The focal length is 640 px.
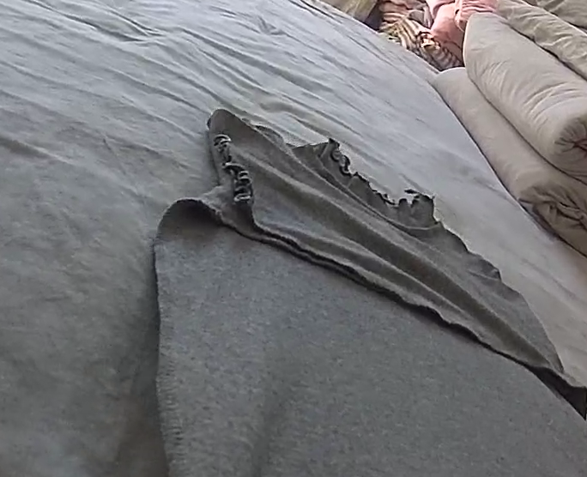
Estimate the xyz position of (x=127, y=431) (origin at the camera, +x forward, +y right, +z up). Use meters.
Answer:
(0.225, -0.062, -0.071)

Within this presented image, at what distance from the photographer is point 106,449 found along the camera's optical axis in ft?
0.70

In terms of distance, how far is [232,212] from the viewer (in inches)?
15.02

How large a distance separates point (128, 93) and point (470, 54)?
0.99 meters

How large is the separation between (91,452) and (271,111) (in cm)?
47.0

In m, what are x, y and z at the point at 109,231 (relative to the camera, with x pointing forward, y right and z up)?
(0.317, -0.092, 0.006)

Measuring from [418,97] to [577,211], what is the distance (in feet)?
1.21

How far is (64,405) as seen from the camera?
0.22 meters

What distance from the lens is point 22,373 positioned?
21.8 centimetres

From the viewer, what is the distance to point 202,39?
2.355 feet

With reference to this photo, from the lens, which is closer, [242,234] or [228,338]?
[228,338]

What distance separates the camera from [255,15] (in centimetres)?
96.3

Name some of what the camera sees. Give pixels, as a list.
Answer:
- grey knit garment [334,357]

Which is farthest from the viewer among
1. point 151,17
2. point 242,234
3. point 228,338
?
point 151,17

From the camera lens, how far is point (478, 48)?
1262mm

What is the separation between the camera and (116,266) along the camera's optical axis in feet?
0.98

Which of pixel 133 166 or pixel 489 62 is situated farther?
pixel 489 62

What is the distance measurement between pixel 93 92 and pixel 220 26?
399mm
